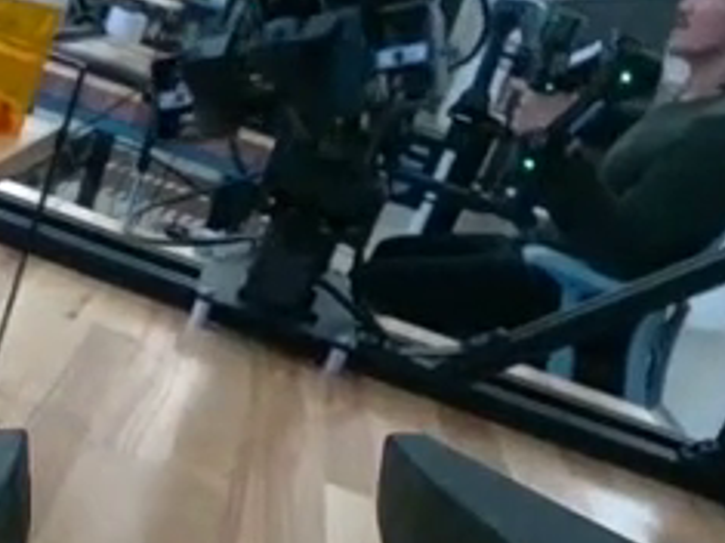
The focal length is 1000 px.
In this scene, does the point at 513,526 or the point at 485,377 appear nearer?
the point at 513,526

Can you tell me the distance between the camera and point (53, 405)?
520mm

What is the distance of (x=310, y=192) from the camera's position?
2.411 ft

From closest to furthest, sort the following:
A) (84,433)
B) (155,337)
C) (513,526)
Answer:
(513,526), (84,433), (155,337)

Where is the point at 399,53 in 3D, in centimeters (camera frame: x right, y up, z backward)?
(1.9, 13.4, -64.3)

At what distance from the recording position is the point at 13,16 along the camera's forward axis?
40.2 centimetres

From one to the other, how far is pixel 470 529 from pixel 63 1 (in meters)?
0.37

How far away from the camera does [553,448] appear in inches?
30.78

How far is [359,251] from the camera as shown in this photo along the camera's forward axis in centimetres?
76.7

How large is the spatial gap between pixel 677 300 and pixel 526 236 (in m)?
0.11

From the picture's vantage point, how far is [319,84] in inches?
24.69

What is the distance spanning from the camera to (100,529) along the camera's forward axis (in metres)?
0.43

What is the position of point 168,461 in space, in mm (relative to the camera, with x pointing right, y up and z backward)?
(-102, -100, -516)

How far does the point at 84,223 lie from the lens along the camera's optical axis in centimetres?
80.5

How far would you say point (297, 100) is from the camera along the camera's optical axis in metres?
0.63

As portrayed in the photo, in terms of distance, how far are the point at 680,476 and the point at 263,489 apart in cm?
39.8

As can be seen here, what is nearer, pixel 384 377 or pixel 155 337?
pixel 155 337

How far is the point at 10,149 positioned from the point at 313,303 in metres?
0.40

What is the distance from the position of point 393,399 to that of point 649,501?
0.19 m

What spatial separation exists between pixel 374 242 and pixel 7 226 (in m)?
0.28

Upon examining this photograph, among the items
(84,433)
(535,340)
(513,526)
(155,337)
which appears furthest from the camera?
(535,340)

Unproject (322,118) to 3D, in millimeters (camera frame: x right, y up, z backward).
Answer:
(-28, 96, -643)

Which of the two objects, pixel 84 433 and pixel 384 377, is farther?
pixel 384 377
